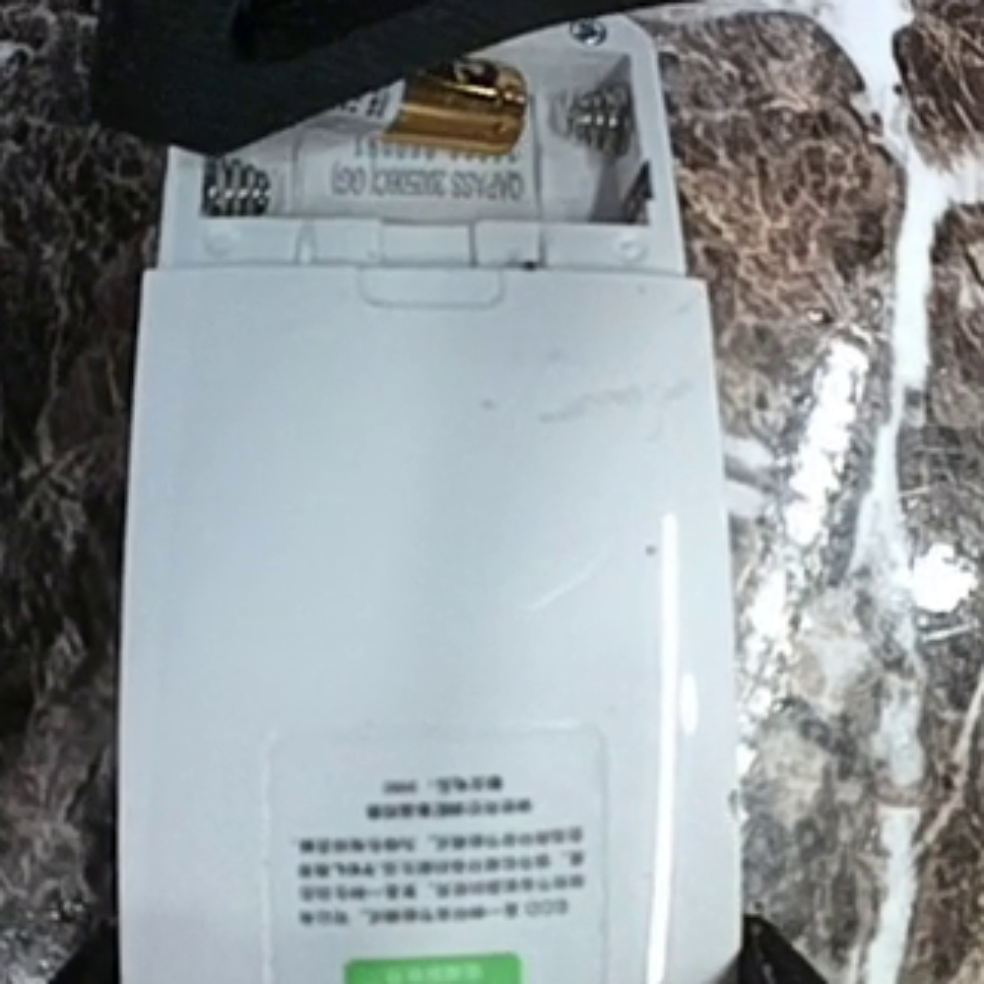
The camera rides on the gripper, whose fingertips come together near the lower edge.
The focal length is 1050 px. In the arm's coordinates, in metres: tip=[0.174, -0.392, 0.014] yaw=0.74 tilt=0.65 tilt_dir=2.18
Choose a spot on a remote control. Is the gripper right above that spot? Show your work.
Remote control: pixel (418, 668)
Spot straight below the gripper: (432, 981)
Error right in the image ≈ -0.002 m
Error up in the image ≈ 0.032 m
Image right, in the arm's axes = (cos(yaw), sin(yaw)) = (cos(0.74), sin(0.74)) = (0.738, 0.674)
Image up, in the arm's axes = (-sin(yaw), cos(yaw)) = (-0.674, 0.738)
Move = error right × image right + error up × image up = -0.002 × (0.738, 0.674) + 0.032 × (-0.674, 0.738) = (-0.023, 0.022) m
Target = tip + move = (0.174, -0.392) + (-0.023, 0.022) = (0.151, -0.370) m
Distance to move = √((-0.023)² + 0.022²) = 0.032 m
Lined up (within 0.02 m)? 0.032 ≥ 0.02, so no
